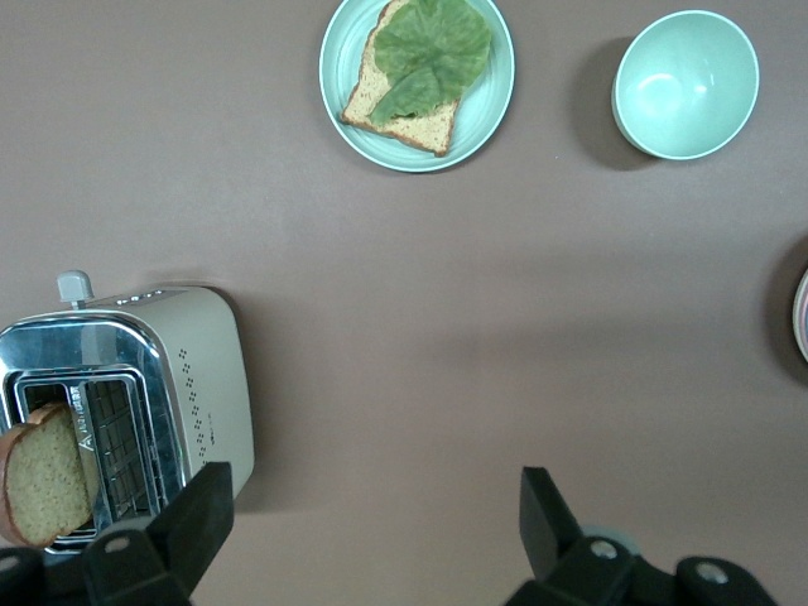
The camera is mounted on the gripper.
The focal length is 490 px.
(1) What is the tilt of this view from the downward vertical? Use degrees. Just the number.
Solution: 9
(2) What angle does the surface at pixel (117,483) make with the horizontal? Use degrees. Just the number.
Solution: 61
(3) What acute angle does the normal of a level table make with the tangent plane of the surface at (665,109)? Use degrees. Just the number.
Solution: 86
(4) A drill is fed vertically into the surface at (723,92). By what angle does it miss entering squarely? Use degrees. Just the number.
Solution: 54
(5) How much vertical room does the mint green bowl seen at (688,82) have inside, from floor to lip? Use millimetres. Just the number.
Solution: 43
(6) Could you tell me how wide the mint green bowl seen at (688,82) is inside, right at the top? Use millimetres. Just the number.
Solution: 126
